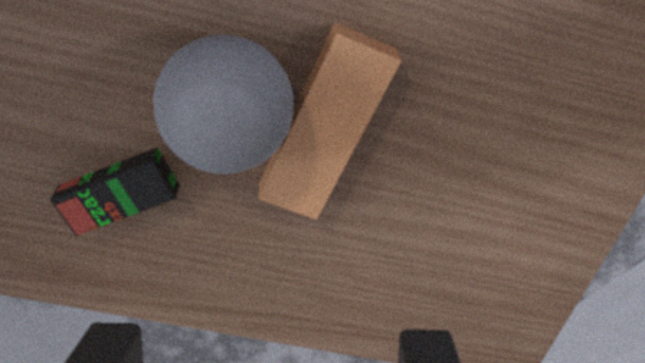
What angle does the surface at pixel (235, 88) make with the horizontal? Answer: 39 deg.
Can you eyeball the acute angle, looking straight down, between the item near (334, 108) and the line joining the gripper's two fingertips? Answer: 66 deg.
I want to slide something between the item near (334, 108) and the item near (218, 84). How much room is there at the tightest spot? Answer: 7 millimeters.
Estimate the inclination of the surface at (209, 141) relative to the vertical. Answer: 81 deg.
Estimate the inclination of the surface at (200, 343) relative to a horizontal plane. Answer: 0 deg.
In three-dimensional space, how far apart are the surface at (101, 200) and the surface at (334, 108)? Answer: 118 millimeters.
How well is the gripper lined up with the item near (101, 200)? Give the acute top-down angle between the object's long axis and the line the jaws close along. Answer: 22 deg.
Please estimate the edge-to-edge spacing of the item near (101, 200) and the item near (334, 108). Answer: 39 millimeters.
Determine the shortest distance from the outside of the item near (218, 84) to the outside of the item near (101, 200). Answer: 23 millimeters.
